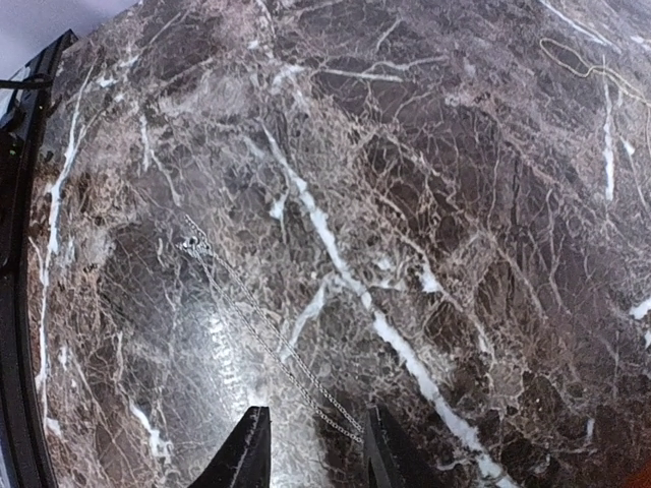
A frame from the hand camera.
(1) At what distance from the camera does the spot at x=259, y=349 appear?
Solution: 13.3 centimetres
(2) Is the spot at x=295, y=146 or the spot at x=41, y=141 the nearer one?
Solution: The spot at x=295, y=146
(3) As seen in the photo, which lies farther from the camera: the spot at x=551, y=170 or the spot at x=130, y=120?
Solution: The spot at x=130, y=120
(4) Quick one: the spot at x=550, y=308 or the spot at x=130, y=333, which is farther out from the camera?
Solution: The spot at x=130, y=333
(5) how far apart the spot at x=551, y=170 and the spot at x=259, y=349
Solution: 15.2 centimetres
